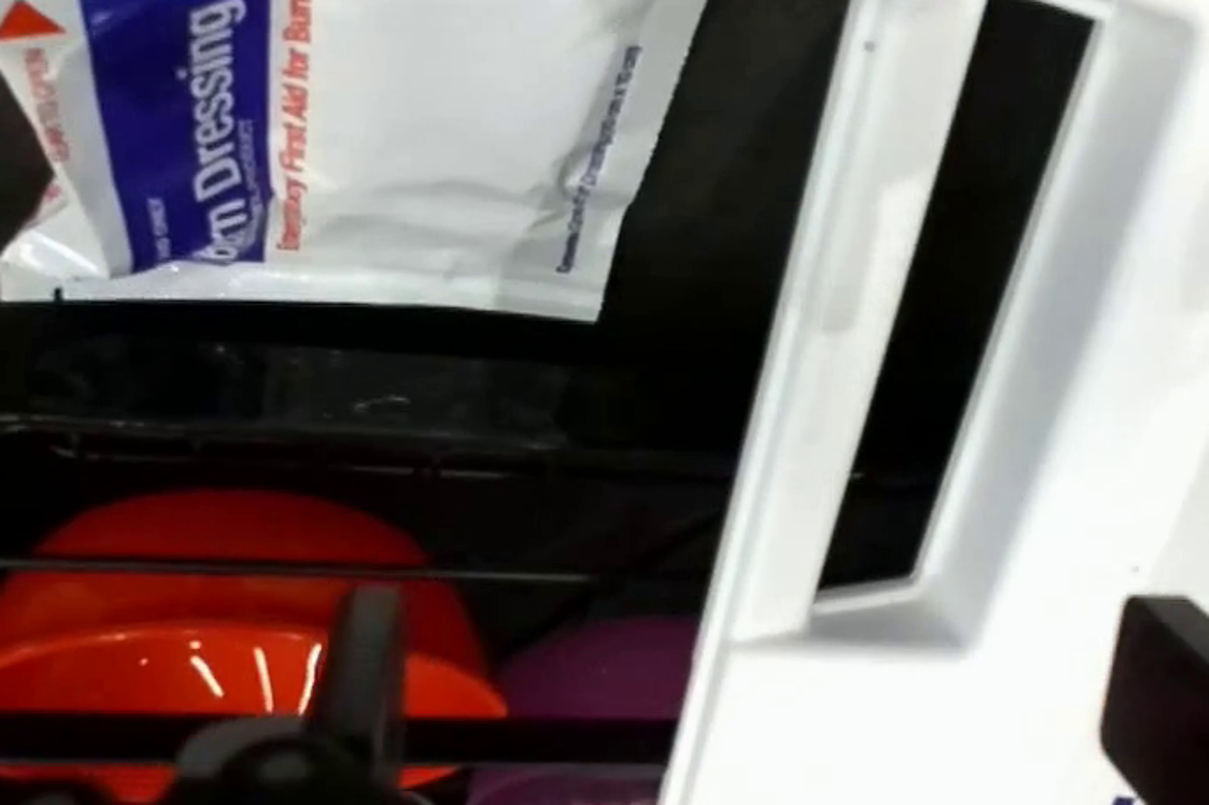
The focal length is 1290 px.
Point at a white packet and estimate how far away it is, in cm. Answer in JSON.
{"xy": [348, 81], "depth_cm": 25.5}
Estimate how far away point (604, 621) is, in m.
0.383
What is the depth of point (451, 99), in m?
0.259
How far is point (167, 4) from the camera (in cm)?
22.3
